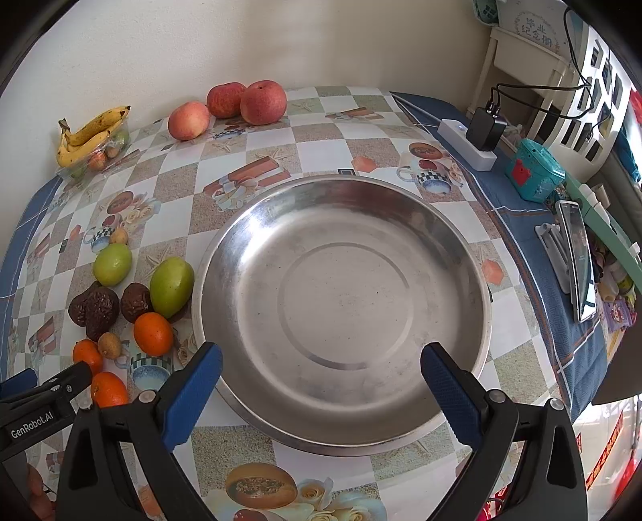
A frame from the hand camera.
- the surface at column 234, row 138 compared to the surface at column 134, row 344, nearer: surface at column 134, row 344
- farther from lens, the surface at column 351, row 168 or the surface at column 432, row 302: surface at column 351, row 168
- the surface at column 415, row 124 distance to camera (millimeters): 350
- further back: the surface at column 177, row 172 or the surface at column 306, row 285: surface at column 177, row 172
